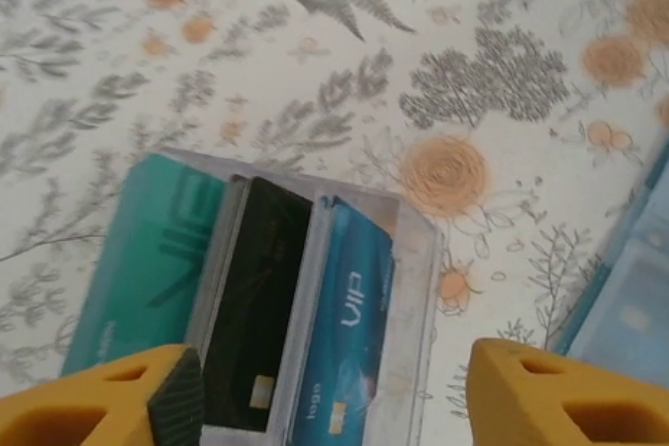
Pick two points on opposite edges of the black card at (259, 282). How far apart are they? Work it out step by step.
True span ≈ 8.7 cm
Endpoints: (228, 426), (281, 188)
Apparent span = sqrt((281 - 228)^2 + (426 - 188)^2) = 244 px
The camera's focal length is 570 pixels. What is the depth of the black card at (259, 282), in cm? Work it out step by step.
Distance = focal length * true span / apparent span = 570 * 8.7 / 244 = 20.3 cm
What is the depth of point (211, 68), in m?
0.315
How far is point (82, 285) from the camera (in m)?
0.276
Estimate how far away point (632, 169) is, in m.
0.264
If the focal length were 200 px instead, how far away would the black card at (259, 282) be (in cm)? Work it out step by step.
Distance = focal length * true span / apparent span = 200 * 8.7 / 244 = 7.1 cm
